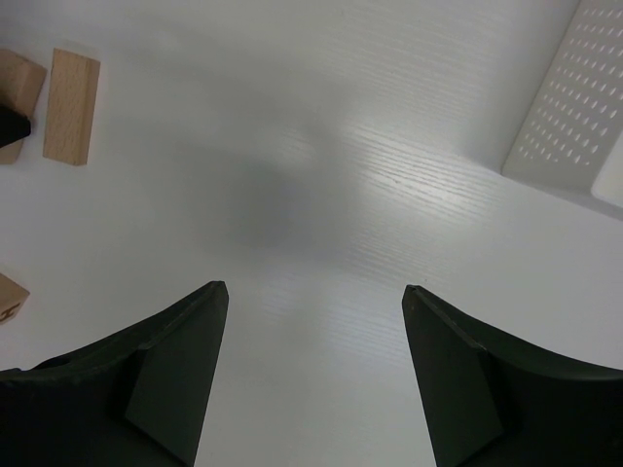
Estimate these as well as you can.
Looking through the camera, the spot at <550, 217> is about 28.5 cm away.
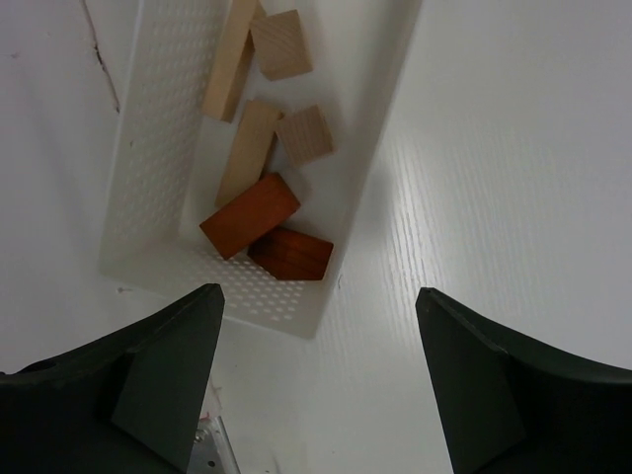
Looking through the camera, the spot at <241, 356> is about 30.3 cm away.
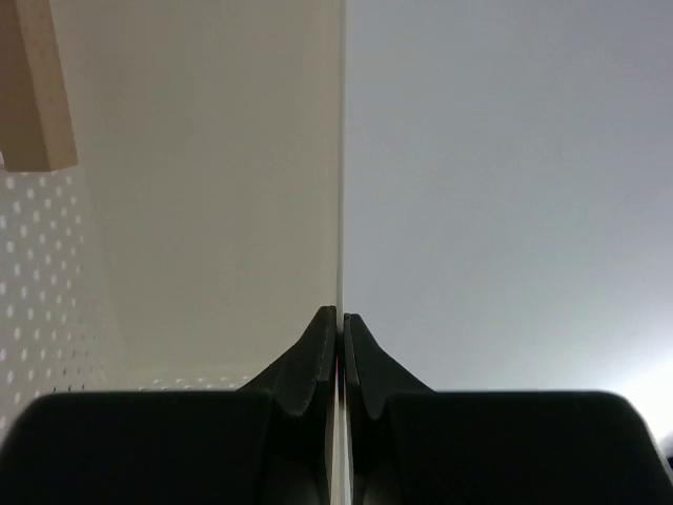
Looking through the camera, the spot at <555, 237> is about 60.2 cm away.
